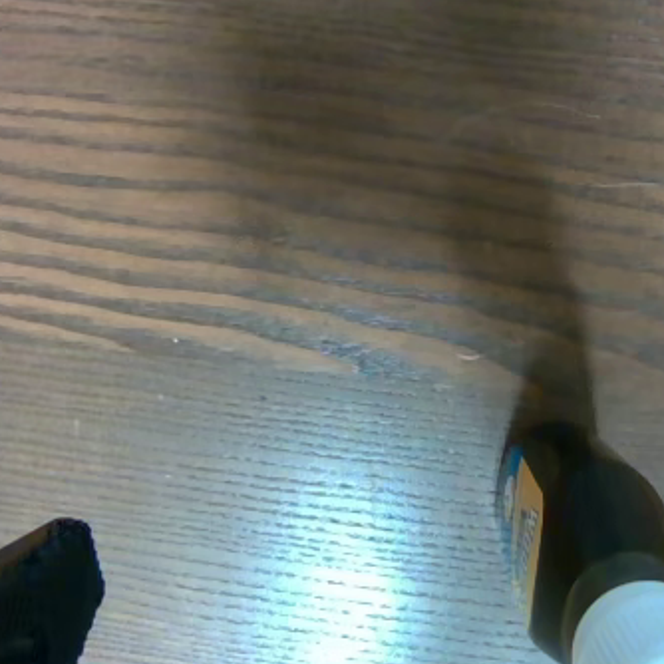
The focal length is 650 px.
required end effector move to reach the white cap @ (647, 637): 0.04 metres right, 0.02 metres down and 0.00 metres forward.
